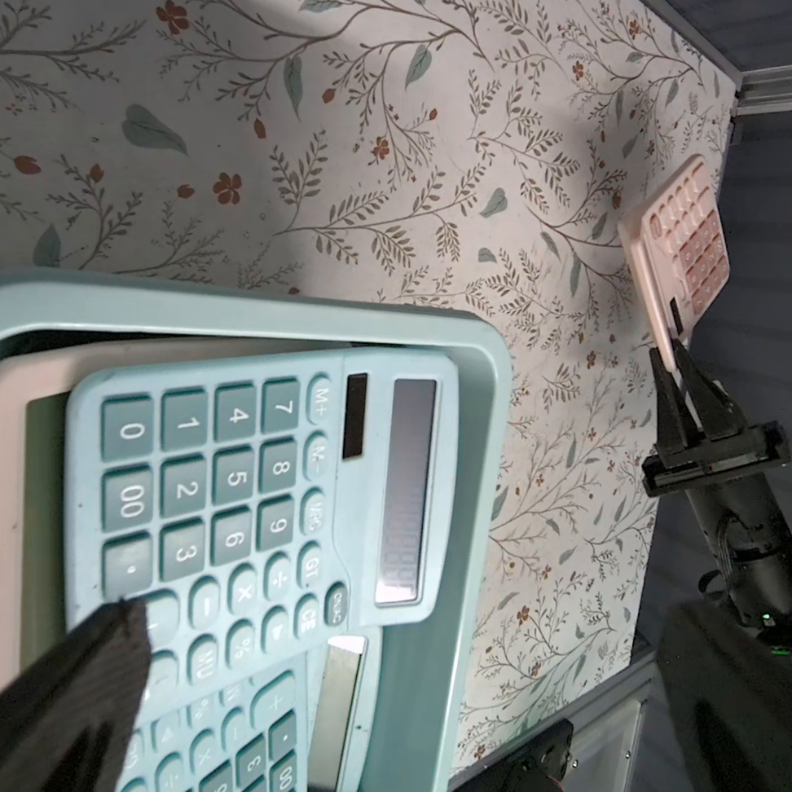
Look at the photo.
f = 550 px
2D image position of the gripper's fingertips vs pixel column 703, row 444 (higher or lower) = lower
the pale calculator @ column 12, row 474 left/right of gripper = left
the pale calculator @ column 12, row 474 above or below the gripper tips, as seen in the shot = above
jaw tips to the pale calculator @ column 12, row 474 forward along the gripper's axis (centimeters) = 5.4
